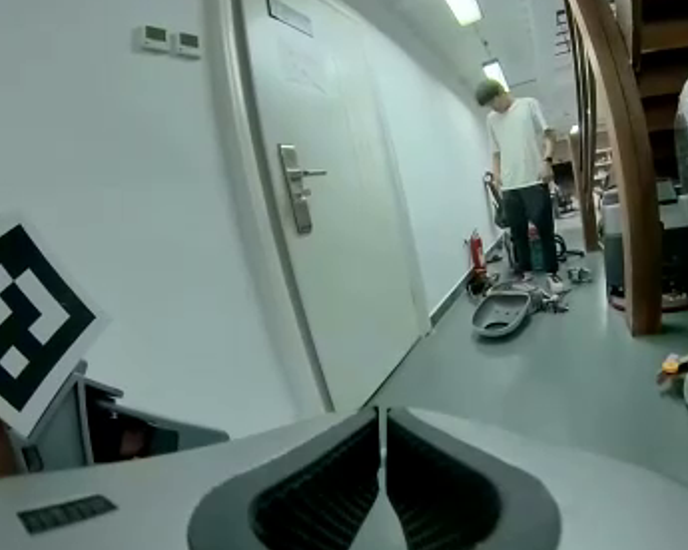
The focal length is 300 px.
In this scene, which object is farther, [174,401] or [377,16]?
[377,16]

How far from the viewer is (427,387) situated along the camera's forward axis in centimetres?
141.7

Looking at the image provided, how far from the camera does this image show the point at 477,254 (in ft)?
9.677

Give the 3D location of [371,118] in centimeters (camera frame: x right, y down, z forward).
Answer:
(15.4, -93.2, 165.4)

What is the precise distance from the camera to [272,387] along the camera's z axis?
3.353 feet

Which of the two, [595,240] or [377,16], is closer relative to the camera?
[377,16]

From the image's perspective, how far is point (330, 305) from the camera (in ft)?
4.136

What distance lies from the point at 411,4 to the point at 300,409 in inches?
127.19

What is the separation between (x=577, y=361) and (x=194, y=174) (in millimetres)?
1744

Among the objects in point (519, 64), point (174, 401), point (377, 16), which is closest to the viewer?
point (174, 401)

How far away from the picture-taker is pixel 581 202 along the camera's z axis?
104.12 inches

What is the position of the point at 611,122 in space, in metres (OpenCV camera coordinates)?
(1.210, -0.689, 0.969)

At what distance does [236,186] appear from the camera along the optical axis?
94.9 centimetres

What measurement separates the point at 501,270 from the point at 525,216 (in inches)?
30.30

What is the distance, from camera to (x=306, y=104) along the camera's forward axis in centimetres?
120.6

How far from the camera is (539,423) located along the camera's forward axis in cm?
93.5

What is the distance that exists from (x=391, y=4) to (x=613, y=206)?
97.70 inches

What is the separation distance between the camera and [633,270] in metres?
1.042

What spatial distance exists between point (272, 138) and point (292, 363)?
829 millimetres

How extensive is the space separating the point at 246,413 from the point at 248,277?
0.441m

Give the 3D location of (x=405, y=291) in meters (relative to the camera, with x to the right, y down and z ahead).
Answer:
(0.379, 0.107, 1.833)

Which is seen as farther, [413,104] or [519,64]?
[519,64]

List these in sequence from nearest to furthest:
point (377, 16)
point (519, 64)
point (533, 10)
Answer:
point (377, 16) < point (533, 10) < point (519, 64)
